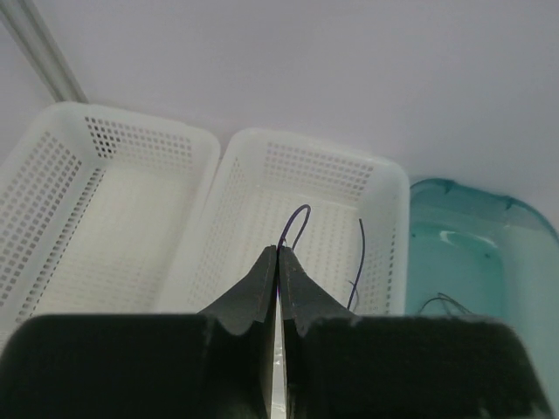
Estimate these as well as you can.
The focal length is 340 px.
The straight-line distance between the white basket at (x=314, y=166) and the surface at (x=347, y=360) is 0.506m.
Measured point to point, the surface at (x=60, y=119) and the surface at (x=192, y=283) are 0.320m apart.
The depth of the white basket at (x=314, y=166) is 0.527m.
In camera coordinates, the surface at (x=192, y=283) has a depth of 0.408m.
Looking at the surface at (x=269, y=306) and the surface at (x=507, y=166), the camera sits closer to the surface at (x=269, y=306).
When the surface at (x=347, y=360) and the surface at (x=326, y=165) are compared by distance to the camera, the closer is the surface at (x=347, y=360).
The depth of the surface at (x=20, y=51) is 0.422m.
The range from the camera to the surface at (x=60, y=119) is 0.493m.
